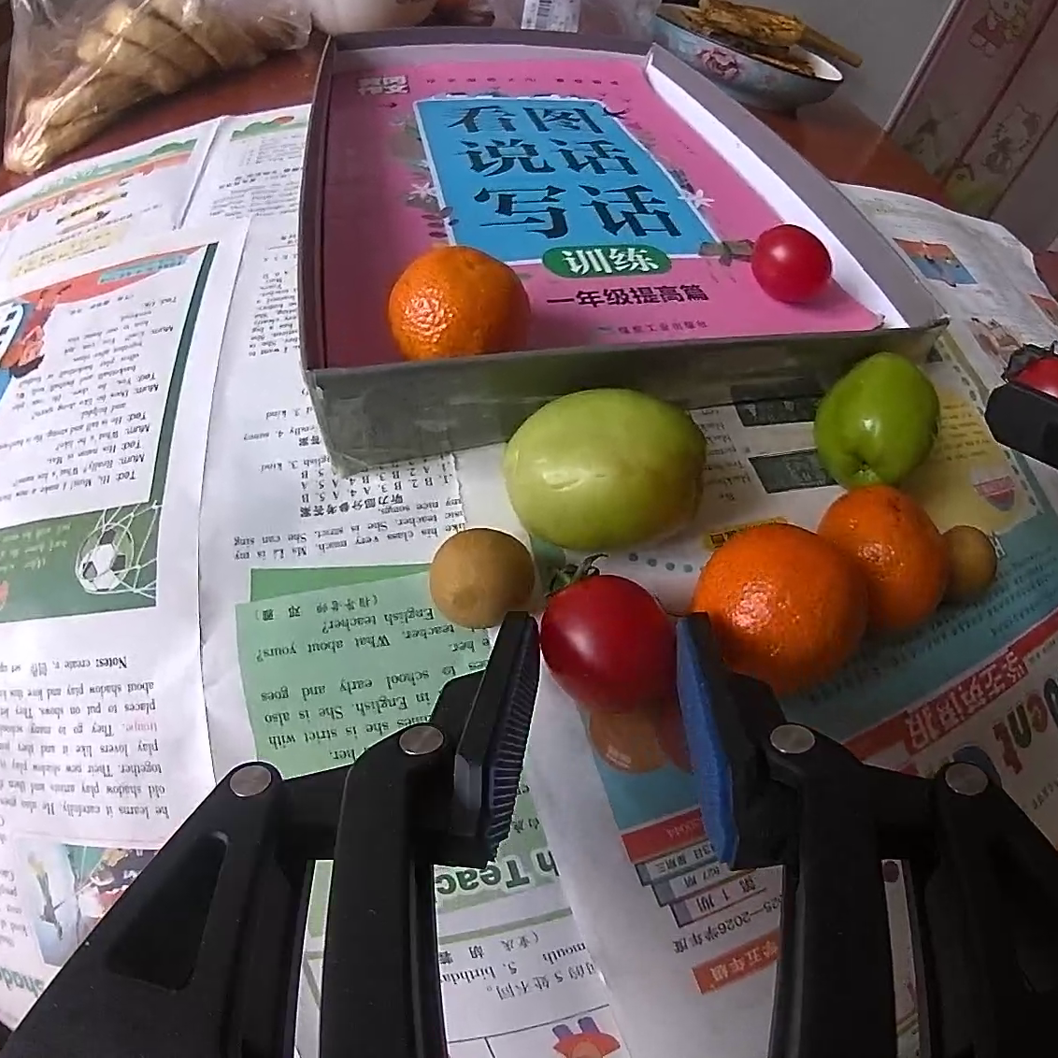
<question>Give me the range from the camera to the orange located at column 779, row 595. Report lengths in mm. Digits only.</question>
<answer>120</answer>
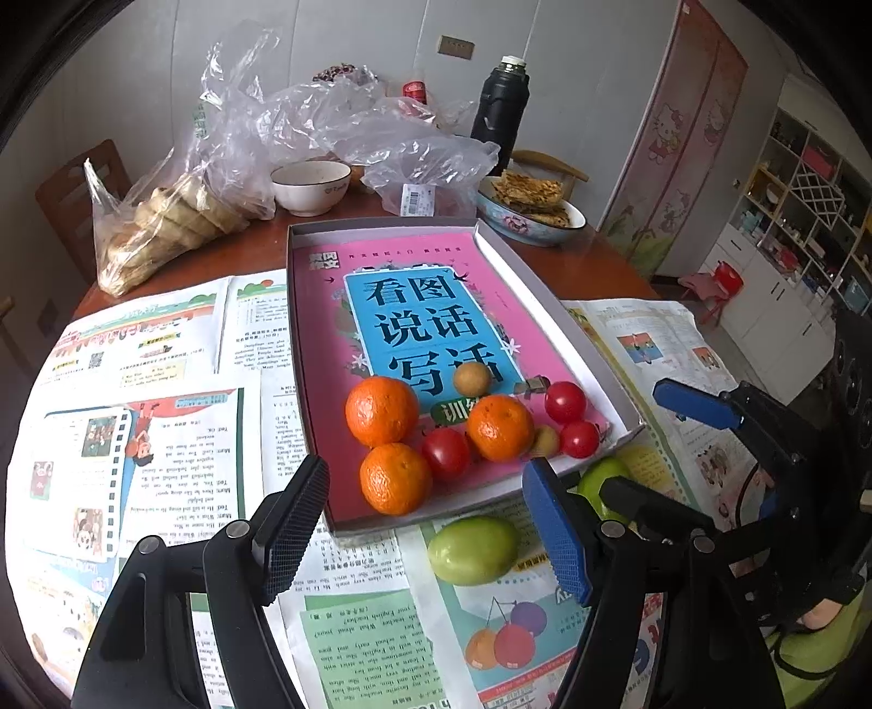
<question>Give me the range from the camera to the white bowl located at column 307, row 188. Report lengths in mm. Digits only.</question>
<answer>349</answer>
